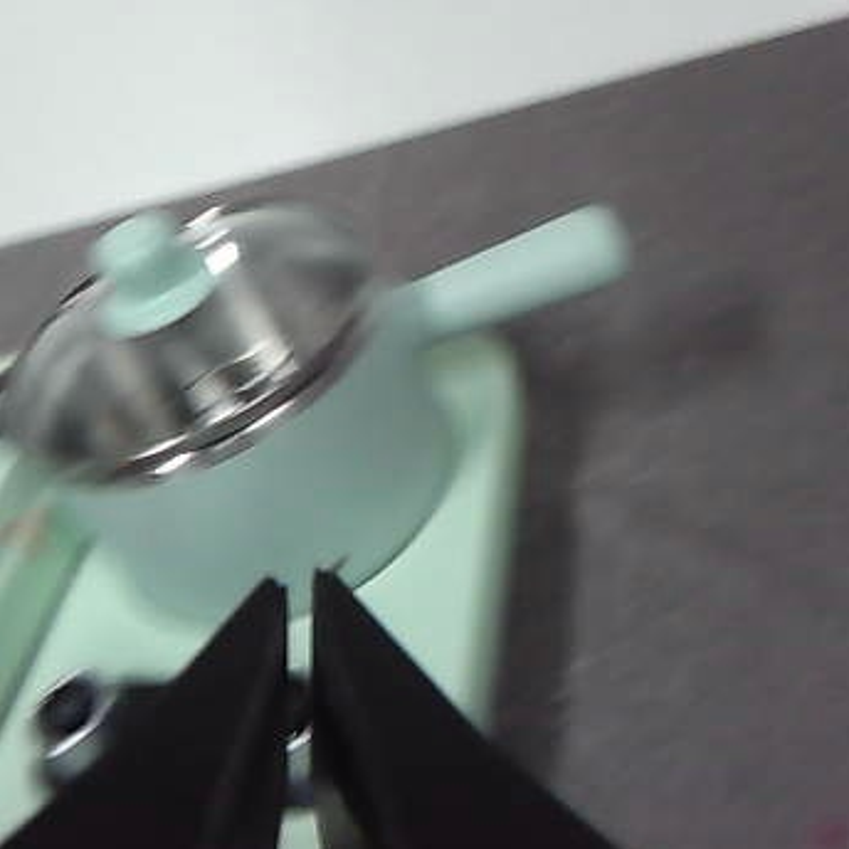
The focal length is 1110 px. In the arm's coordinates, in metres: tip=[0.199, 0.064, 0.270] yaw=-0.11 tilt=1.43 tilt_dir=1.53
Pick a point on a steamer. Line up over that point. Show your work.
Steamer: pixel (262, 475)
Spot straight below the gripper: below the picture
Offset right in the picture ≈ -0.068 m
Offset up in the picture ≈ 0.206 m
Picture right, in the arm's axes = (cos(yaw), sin(yaw)) = (cos(-0.11), sin(-0.11)) = (0.994, -0.110)
Picture up, in the arm's axes = (-sin(yaw), cos(yaw)) = (0.110, 0.994)
Move = offset right × picture right + offset up × picture up = -0.068 × (0.994, -0.110) + 0.206 × (0.110, 0.994) = (-0.045, 0.212) m
Goal = tip + move = (0.199, 0.064) + (-0.045, 0.212) = (0.154, 0.276) m
Length of the move = √((-0.045)² + 0.212²) = 0.217 m
Lined up before moving (within 0.02 m)? 0.217 ≥ 0.02, so no
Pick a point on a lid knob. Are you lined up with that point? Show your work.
Lid knob: pixel (144, 260)
Spot straight below the gripper: below the picture
Offset right in the picture ≈ -0.086 m
Offset up in the picture ≈ 0.267 m
Picture right, in the arm's axes = (cos(yaw), sin(yaw)) = (cos(-0.11), sin(-0.11)) = (0.994, -0.110)
Picture up, in the arm's axes = (-sin(yaw), cos(yaw)) = (0.110, 0.994)
Move = offset right × picture right + offset up × picture up = -0.086 × (0.994, -0.110) + 0.267 × (0.110, 0.994) = (-0.056, 0.275) m
Goal = tip + move = (0.199, 0.064) + (-0.056, 0.275) = (0.143, 0.339) m
Length of the move = √((-0.056)² + 0.275²) = 0.281 m
Lined up (within 0.02 m)? 0.281 ≥ 0.02, so no
